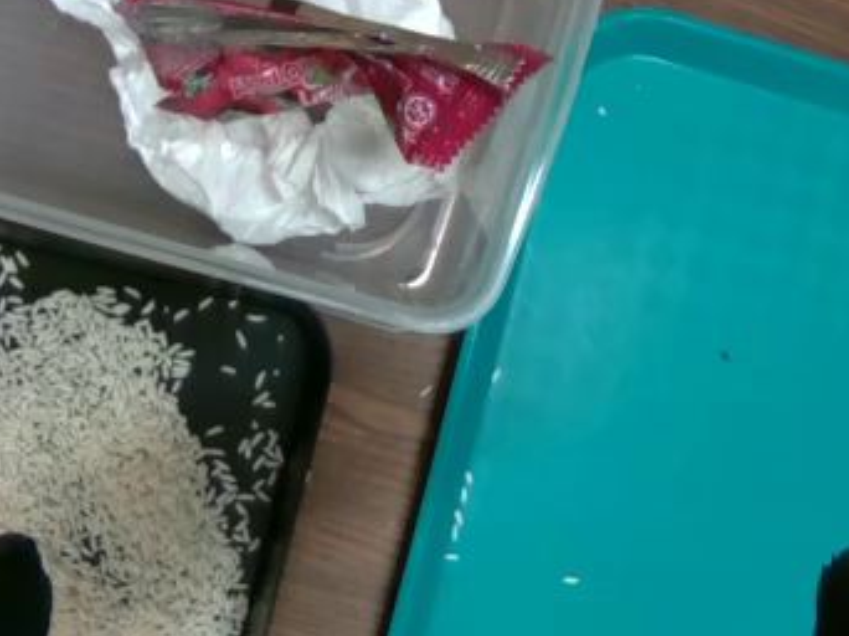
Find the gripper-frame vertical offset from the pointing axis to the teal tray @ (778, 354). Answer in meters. The up/down move of the end effector in its own frame that lines it up with the teal tray @ (778, 354) is 0.096 m down.
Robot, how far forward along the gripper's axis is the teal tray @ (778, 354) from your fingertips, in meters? 0.218 m forward.
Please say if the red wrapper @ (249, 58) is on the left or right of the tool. Hmm, left.
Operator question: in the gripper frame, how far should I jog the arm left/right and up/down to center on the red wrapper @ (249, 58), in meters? The gripper should go 0.059 m left and 0.027 m up.
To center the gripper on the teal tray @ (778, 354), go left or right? Right, judging by the image.
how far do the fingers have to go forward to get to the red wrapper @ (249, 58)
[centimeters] 19.3 cm ahead.
